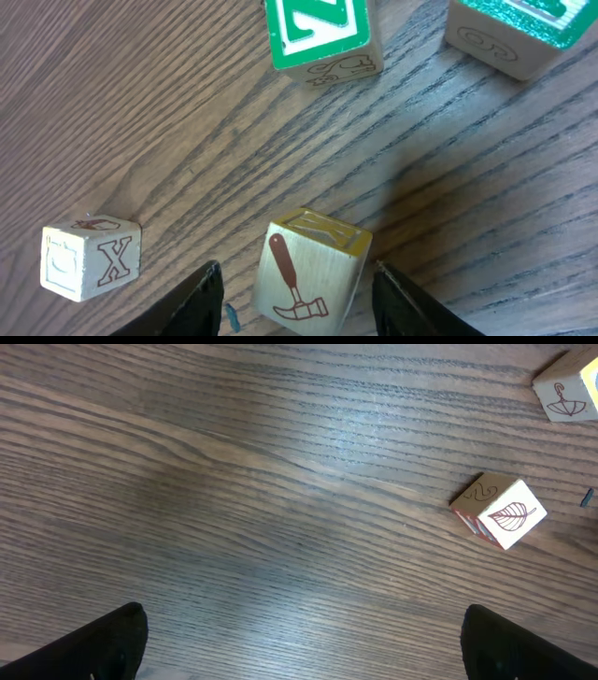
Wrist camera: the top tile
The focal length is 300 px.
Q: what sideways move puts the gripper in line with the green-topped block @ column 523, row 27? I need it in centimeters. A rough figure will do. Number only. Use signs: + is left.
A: -5
